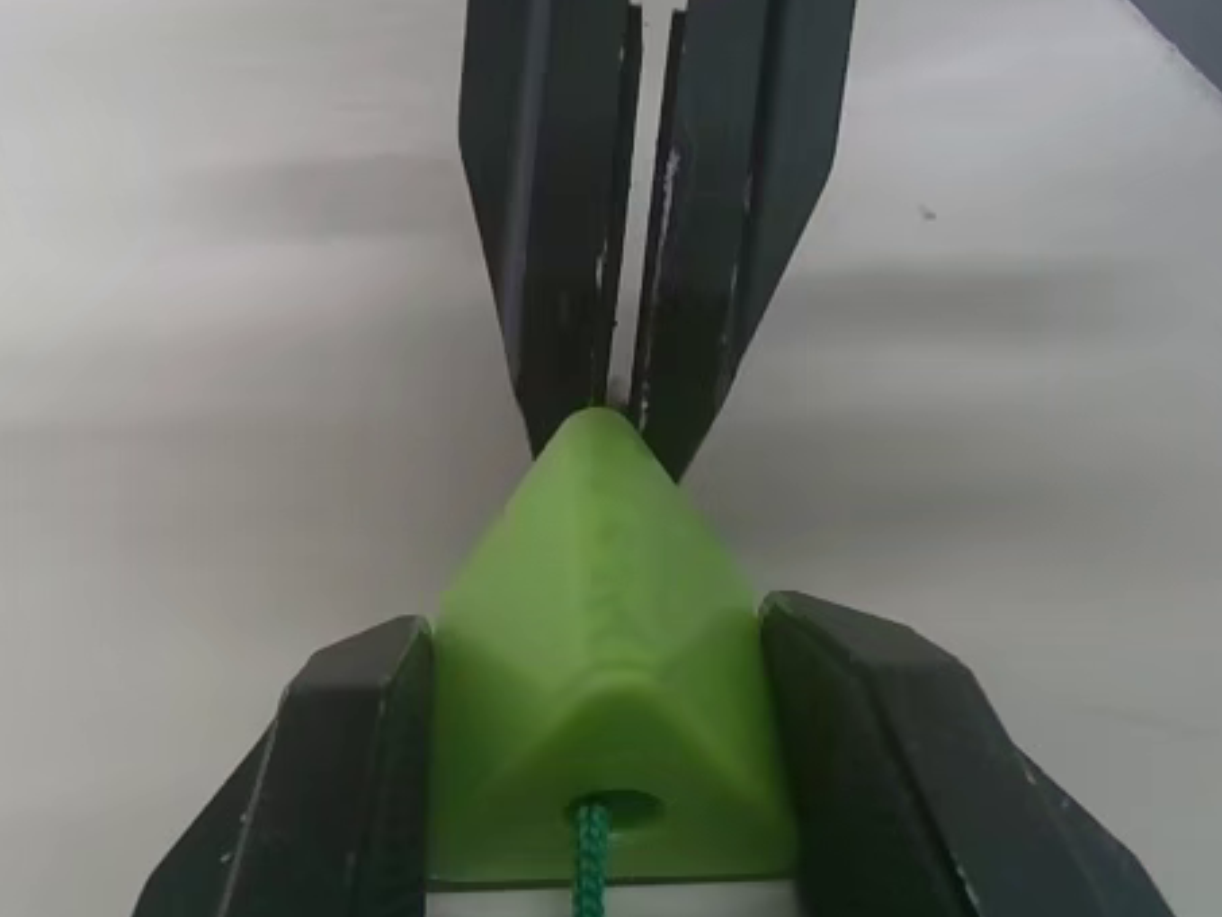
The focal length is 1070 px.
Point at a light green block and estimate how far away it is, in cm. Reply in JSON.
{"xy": [602, 651], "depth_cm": 7.8}
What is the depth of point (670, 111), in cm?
9.3
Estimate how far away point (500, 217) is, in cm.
10.1
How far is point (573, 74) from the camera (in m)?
0.093
